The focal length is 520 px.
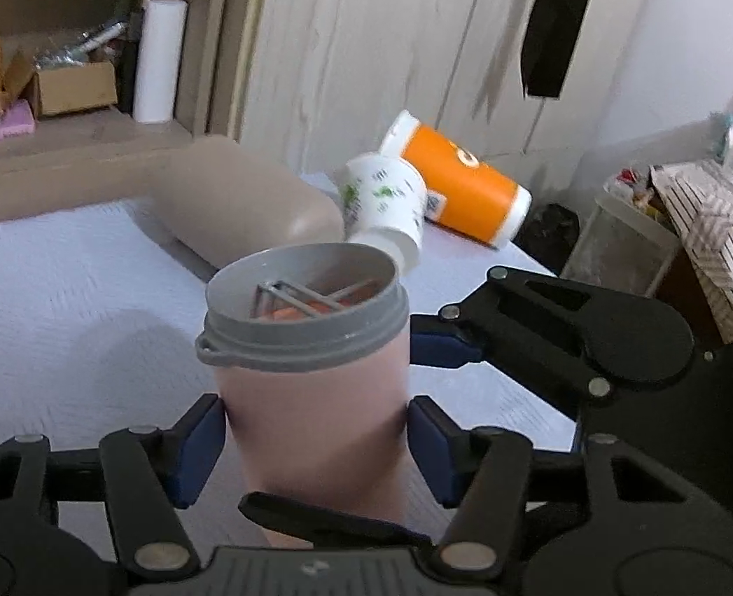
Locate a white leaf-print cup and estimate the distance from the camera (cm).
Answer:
[386, 202], 35.4 cm

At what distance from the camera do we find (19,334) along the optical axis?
0.237m

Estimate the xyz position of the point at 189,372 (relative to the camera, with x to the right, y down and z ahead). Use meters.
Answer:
(-0.092, 0.039, 0.261)

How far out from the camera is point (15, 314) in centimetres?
24.7

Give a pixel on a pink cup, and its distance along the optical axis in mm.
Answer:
(316,419), 126 mm

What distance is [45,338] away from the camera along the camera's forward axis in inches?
9.56

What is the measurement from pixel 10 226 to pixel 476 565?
362 mm

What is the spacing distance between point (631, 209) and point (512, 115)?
330 mm

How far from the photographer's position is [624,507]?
2.71 inches

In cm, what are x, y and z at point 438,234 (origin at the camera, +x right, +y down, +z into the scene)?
(6.4, -5.6, 45.8)

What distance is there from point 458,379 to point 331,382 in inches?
8.21

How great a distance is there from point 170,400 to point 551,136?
4.045 feet

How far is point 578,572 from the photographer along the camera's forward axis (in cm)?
5.7

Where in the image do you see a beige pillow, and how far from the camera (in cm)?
(243,205), 28.6 cm

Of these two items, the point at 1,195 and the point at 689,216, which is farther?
the point at 689,216

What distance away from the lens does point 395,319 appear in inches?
5.10

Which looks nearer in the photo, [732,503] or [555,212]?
[732,503]

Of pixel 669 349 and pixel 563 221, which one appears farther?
pixel 563 221

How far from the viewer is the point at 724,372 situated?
0.470 feet

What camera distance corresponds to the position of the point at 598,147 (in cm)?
140.3

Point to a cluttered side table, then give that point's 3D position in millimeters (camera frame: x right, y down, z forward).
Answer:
[691, 216], at (482, -115, 656)

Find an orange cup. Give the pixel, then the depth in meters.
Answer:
(470, 184), 0.433 meters
